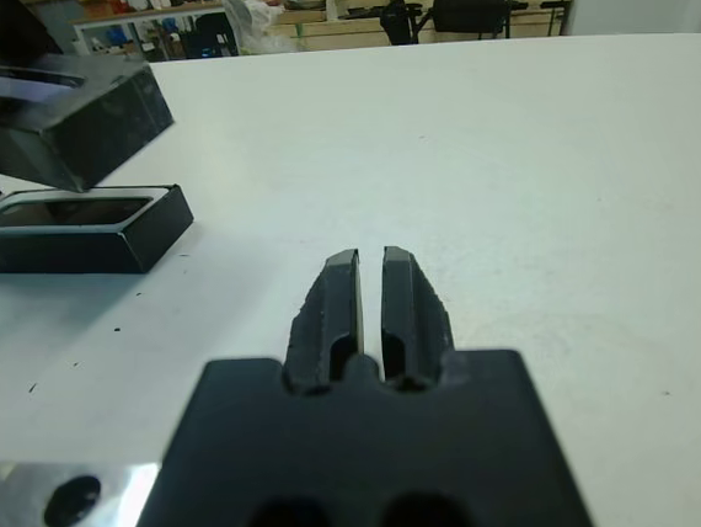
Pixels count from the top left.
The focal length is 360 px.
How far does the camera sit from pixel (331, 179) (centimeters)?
23.8 cm

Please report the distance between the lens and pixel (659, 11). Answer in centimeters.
188.5 cm

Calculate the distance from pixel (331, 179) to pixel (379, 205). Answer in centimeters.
4.9 cm

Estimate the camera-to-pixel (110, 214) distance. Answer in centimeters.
18.1 cm

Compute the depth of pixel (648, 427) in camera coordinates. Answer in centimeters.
9.3 cm

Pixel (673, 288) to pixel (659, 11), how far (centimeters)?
274.1 cm

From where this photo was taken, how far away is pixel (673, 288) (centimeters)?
13.1 cm

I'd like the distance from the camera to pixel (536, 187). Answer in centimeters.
20.1 cm

